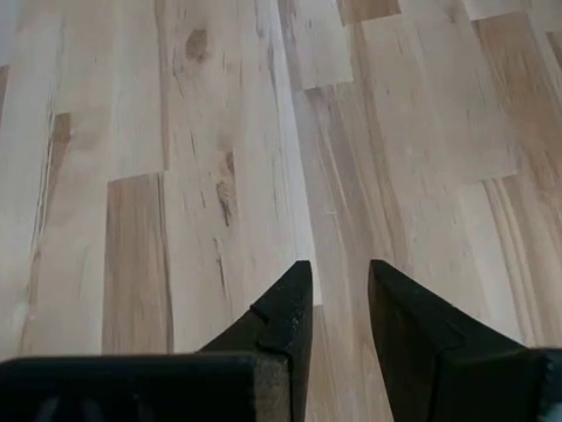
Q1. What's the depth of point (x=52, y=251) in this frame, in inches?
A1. Somewhere near 10.0 inches.

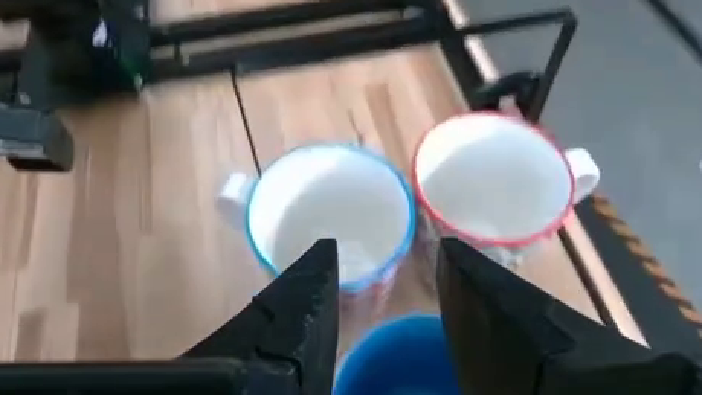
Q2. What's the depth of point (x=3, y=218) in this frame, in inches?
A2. Somewhere near 16.5 inches.

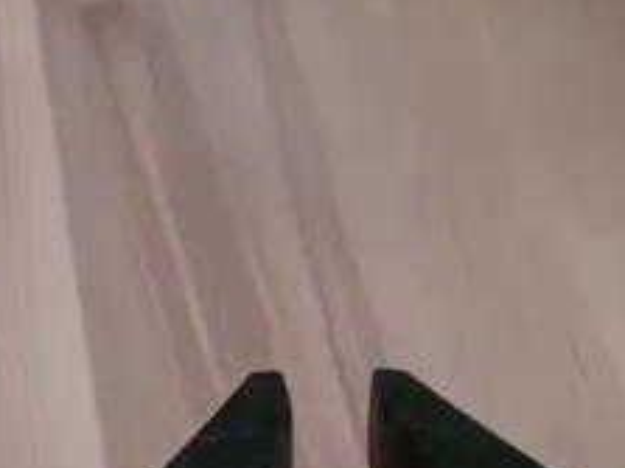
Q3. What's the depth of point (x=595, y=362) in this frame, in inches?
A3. Somewhere near 6.0 inches.

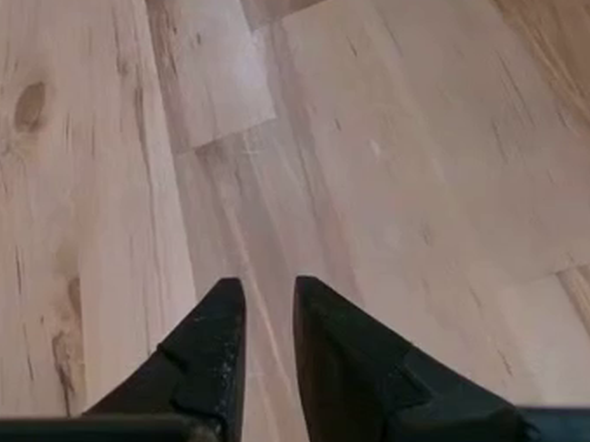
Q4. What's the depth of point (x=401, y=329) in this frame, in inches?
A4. Somewhere near 6.8 inches.

